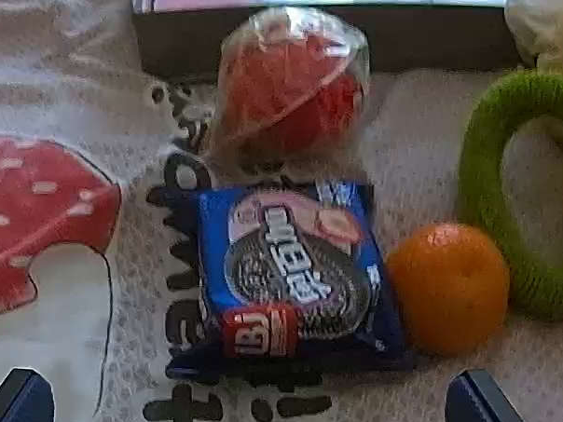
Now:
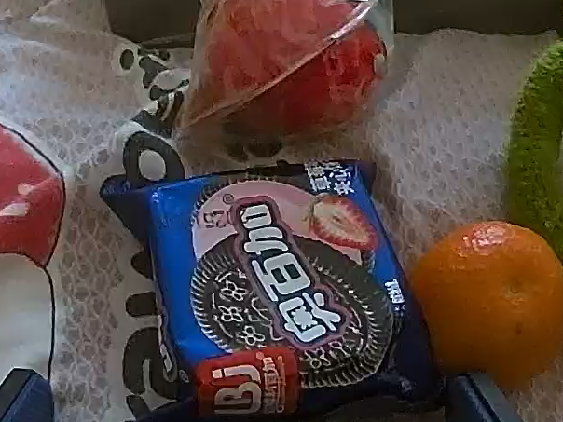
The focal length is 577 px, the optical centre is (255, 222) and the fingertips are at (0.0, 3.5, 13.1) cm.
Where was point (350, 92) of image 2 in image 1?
[336, 123]
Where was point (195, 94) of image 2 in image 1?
[219, 124]
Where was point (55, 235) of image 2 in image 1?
[111, 229]
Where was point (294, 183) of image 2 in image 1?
[305, 194]
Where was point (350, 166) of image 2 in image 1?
[349, 183]
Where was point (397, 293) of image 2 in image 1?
[375, 275]
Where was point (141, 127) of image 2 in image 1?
[177, 148]
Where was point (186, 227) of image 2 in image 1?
[224, 221]
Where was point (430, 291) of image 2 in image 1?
[401, 275]
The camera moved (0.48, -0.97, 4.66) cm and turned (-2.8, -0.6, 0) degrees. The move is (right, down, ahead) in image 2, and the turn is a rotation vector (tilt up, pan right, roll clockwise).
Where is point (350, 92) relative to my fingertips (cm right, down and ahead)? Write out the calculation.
Same point in image 1: (336, 123)
Lens distortion: small
Corrected for the turn = (336, 123) rotated by (2.8, 0.6, 0) degrees = (343, 94)
Disparity in x = 343 - 350 = -7 px, too small to triangulate
Estimated depth ≈ 14.5 cm
Right of the camera = (x - centre x) * depth / focal length = (350 - 255) * 14.5 / 577 = 2.4 cm
Down from the camera = (y - centre y) * depth / focal length = (92 - 222) * 14.5 / 577 = -3.3 cm
Offset = (right, down, depth) - fingertips = (2.4, -3.3, 14.5) - (0.0, 3.5, 13.1) = (2.4, -6.8, 1.4) cm
Between the fingers? no
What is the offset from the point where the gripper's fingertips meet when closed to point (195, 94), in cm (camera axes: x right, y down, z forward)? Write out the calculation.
Same point in image 1: (219, 124)
Lens distortion: small
Corrected for the turn = (219, 124) rotated by (2.8, 0.6, 0) degrees = (225, 95)
Disparity in x = 225 - 195 = 30 px
Pixels from centre = 225 - 255 = -30 px
Depth = (focal length * move right - pixels from centre * move ahead) / disparity = (577 * 0.48 - (-30) * 4.66) / 30 = (276.96 - (-139.8)) / 30 = 416.76 / 30 = 13.9 cm
Right of the camera = (x - centre x) * depth / focal length = (195 - 255) * 13.9 / 577 = -1.4 cm
Down from the camera = (y - centre y) * depth / focal length = (94 - 222) * 13.9 / 577 = -3.1 cm
Offset = (right, down, depth) - fingertips = (-1.4, -3.1, 13.9) - (0.0, 3.5, 13.1) = (-1.4, -6.6, 0.8) cm
Between the fingers? no
